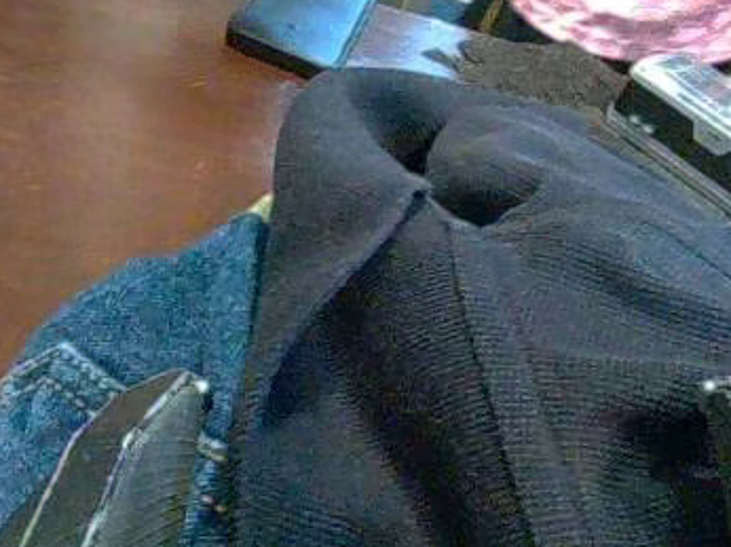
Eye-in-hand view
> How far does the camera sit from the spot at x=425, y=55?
61.8 cm.
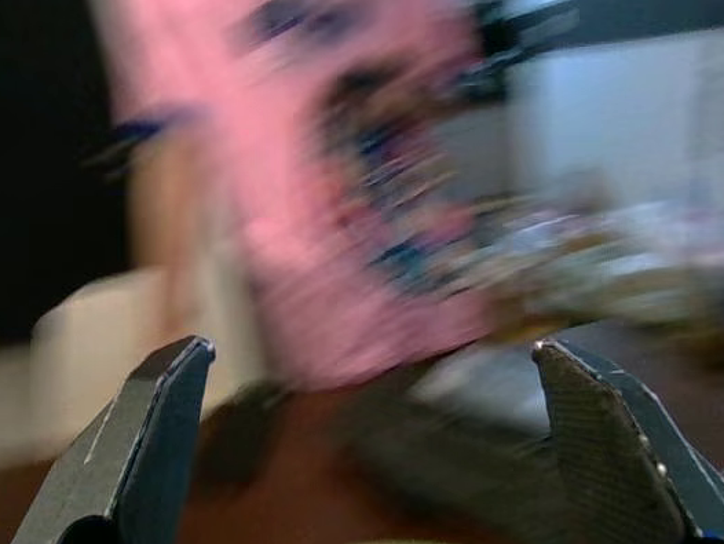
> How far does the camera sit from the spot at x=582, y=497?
9.5 cm.
